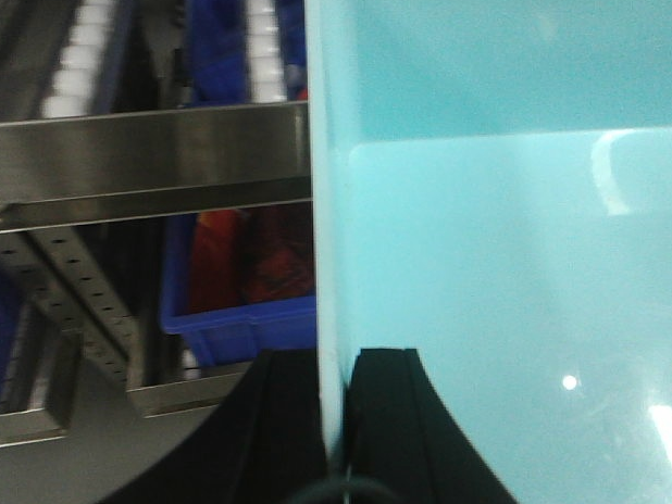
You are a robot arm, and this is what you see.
I want to know how far the bin at pixel (504, 298) is from the camera.
21.8 cm
I want to know how far point (14, 187) is from the camera.
40.0 cm
I want to know how far point (151, 470) is from the camera.
7.6 cm
